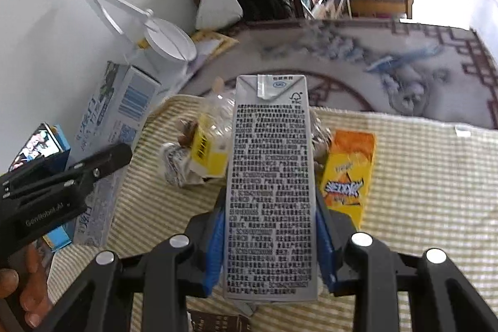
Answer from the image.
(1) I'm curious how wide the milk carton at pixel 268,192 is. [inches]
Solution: 1.5 in
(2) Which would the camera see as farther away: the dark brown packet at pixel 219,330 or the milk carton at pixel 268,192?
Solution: the dark brown packet
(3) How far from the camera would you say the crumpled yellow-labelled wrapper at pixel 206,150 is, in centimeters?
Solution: 32.8 cm
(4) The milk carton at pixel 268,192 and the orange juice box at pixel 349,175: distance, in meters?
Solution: 0.201 m
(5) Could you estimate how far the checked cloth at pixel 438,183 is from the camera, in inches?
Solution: 10.6 in
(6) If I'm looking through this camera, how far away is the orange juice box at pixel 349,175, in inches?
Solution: 11.0 in
